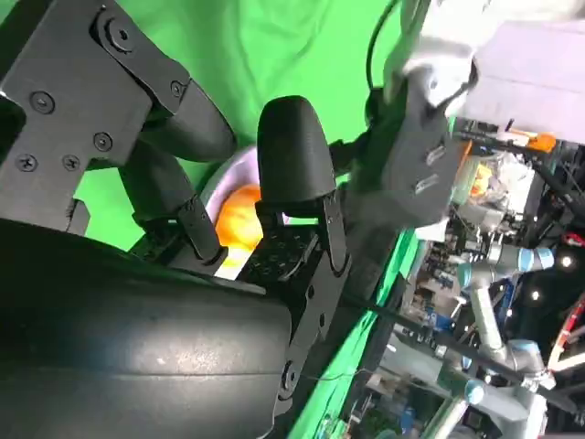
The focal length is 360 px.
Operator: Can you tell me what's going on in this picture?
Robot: A black robotic hand is held over a green-covered surface with a pale round dish and something orange on it, while other robot arms and a cluttered workspace show in the background.
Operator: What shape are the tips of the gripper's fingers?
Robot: They are rounded, like smooth blunt caps.
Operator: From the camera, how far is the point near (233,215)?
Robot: Approximately 30.8 cm
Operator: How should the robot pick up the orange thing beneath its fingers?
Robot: It should close its fingers gently around the sides and lift slowly, so as not to squash it or tip the dish.
